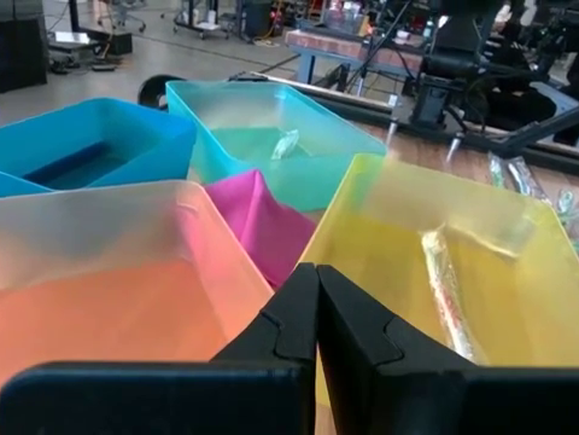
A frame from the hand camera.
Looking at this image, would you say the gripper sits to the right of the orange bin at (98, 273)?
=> yes
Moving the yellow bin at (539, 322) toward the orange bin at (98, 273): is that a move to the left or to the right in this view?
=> left
